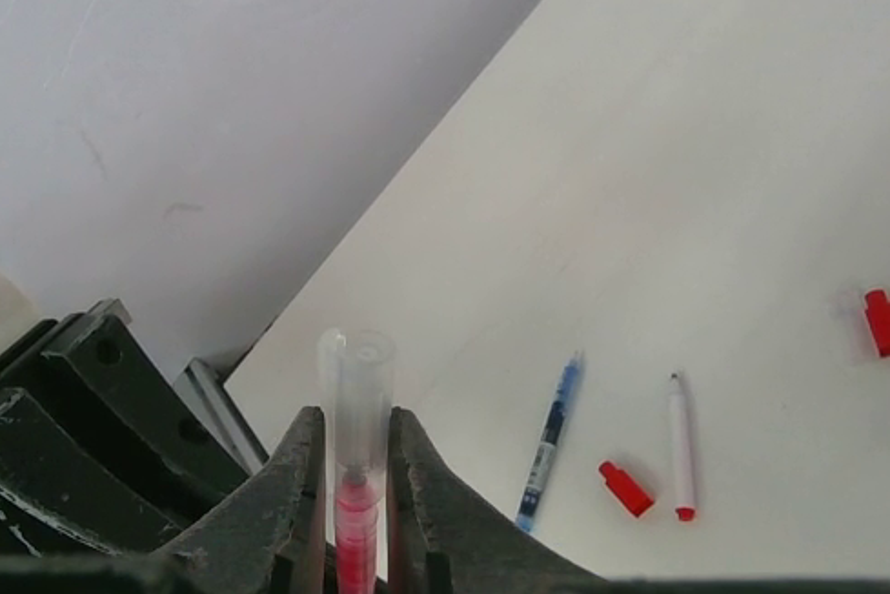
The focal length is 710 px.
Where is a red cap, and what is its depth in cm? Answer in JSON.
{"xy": [630, 494], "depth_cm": 38.8}
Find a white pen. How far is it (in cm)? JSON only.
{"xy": [679, 412], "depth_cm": 39.7}
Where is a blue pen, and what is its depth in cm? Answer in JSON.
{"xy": [546, 452], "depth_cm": 43.6}
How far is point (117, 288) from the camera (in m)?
0.690
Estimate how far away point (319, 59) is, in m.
0.682
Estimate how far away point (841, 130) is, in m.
0.424
